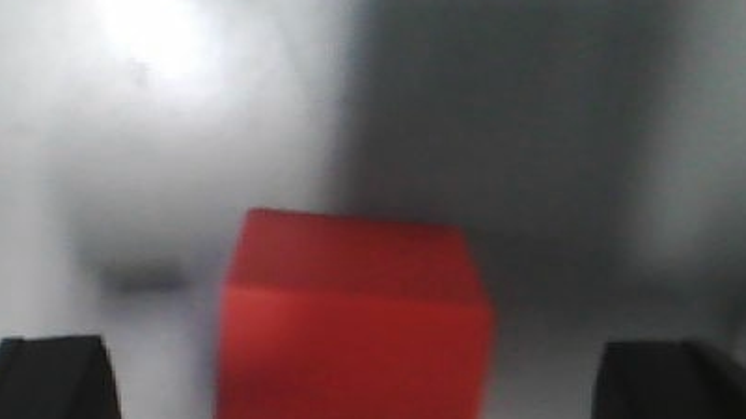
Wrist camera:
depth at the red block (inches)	4.7
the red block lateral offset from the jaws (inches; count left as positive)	-0.1
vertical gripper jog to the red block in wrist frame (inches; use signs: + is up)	0.3
